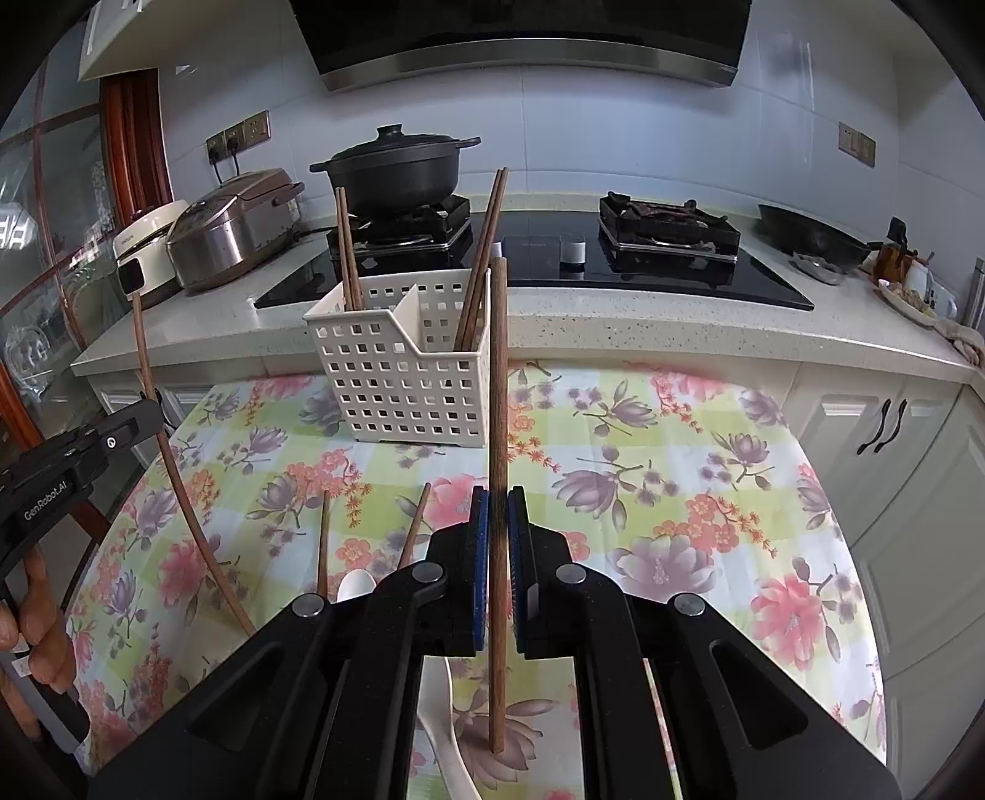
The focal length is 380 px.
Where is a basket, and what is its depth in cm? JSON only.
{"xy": [394, 373], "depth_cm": 31.1}
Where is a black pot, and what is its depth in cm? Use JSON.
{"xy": [394, 173], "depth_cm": 47.6}
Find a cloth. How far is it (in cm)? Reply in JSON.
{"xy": [671, 482], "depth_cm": 30.8}
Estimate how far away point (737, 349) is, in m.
0.352
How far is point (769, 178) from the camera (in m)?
0.651
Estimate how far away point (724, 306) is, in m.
0.368
